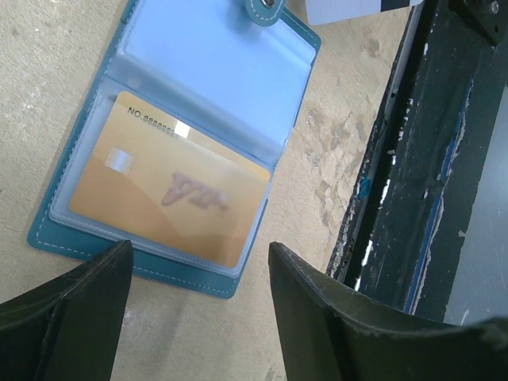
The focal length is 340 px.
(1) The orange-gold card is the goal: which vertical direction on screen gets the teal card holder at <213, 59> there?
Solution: down
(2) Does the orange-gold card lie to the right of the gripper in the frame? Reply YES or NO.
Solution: NO
